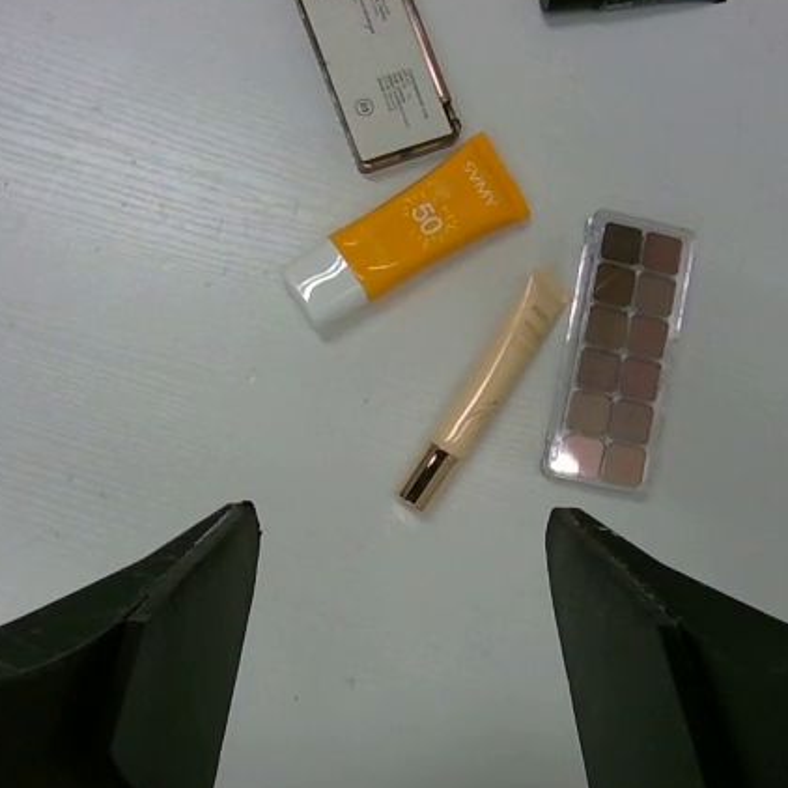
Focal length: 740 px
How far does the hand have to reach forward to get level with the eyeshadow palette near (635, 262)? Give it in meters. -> Still 0.204 m.
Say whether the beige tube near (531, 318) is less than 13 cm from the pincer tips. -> No.
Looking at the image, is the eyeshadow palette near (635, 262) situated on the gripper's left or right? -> Right, I think.
